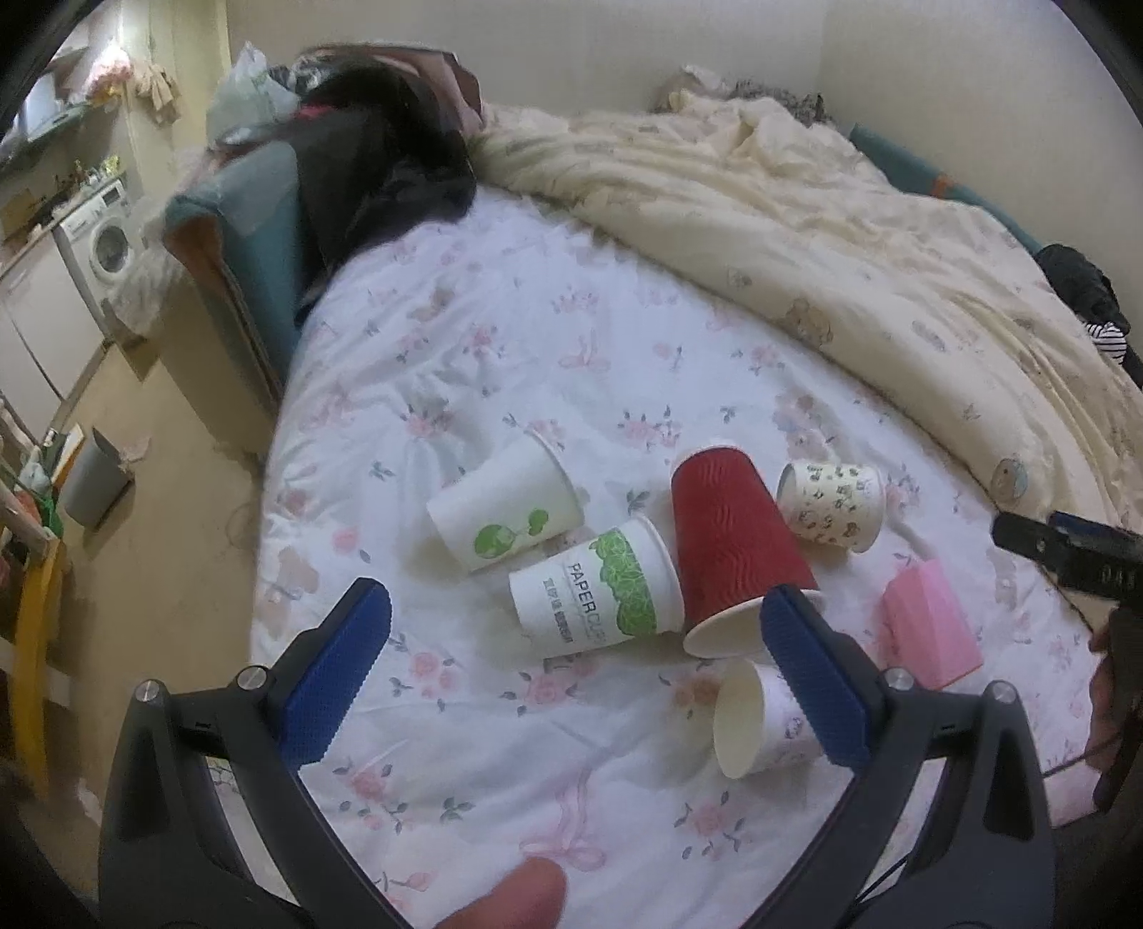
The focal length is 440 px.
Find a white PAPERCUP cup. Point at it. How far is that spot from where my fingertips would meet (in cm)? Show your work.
Where the fingertips would meet: at (573, 574), depth ≈ 13.1 cm
White PAPERCUP cup: at (596, 597), depth ≈ 21.7 cm
Ahead = object depth - fingertip depth = 21.7 - 13.1 = 8.6 cm
Right of the fingertips ≈ 1.2 cm
Down from the fingertips ≈ 3.5 cm
Straight-line distance = √(ahead² + right² + down²) = √(8.6² + 1.2² + 3.5²) = 9.4 cm
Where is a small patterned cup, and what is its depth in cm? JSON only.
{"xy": [832, 504], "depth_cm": 27.1}
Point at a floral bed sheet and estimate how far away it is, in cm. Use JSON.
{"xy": [499, 343], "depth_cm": 41.5}
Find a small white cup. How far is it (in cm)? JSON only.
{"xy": [756, 719], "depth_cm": 18.1}
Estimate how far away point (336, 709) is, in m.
0.075
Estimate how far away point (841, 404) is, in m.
0.387
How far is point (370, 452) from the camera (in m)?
0.323
